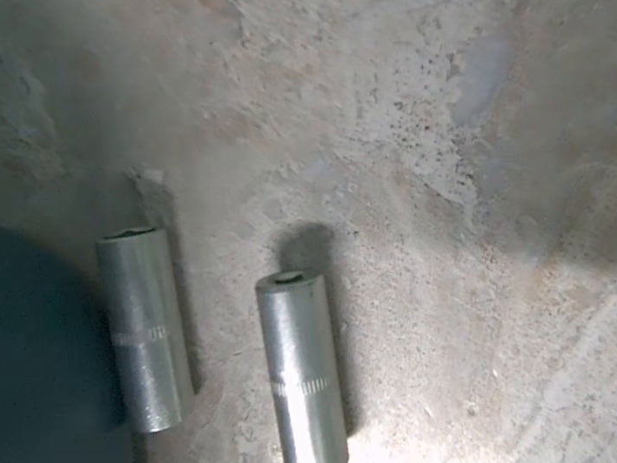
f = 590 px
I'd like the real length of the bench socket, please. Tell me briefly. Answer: My estimate is 0.047 metres.
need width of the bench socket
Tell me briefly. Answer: Roughly 0.016 metres.
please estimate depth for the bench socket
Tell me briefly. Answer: That's 0.142 metres.
